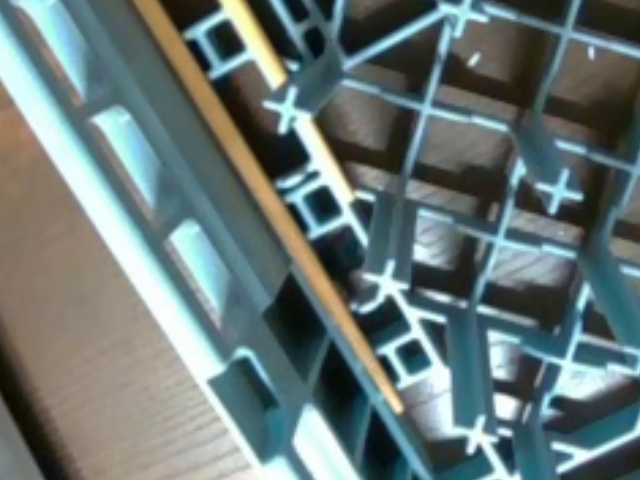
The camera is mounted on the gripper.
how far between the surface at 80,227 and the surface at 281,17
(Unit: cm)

About 11.9 centimetres

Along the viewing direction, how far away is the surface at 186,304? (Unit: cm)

About 24.7 centimetres

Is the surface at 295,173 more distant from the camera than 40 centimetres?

No

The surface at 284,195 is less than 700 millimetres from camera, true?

Yes

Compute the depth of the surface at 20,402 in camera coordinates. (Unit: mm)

About 382 millimetres

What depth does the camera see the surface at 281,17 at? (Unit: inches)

About 11.9 inches

